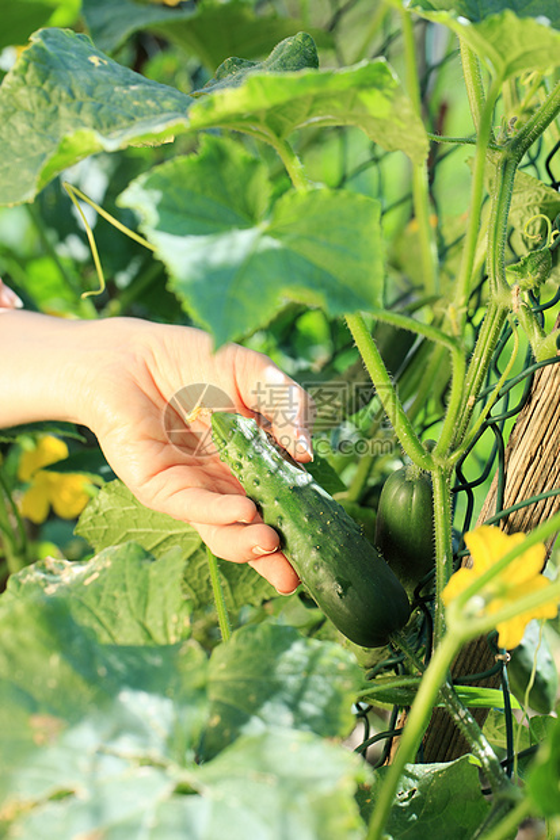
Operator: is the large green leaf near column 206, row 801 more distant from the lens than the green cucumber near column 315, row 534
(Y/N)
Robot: N
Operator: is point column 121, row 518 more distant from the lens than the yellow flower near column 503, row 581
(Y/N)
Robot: Y
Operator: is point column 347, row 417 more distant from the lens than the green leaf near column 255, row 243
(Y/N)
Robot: Y
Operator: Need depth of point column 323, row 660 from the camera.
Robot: 44.2 cm
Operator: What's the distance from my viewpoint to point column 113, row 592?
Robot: 48.1 cm
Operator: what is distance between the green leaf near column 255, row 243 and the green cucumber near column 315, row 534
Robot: 19.3 cm
